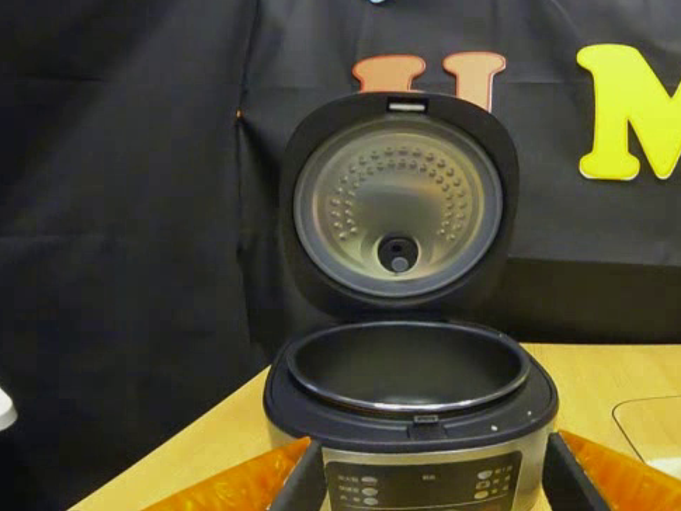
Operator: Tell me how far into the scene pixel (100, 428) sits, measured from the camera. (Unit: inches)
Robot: Somewhere near 29.9 in.
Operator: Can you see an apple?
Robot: No
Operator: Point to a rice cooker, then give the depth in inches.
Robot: (409, 430), 9.2 in
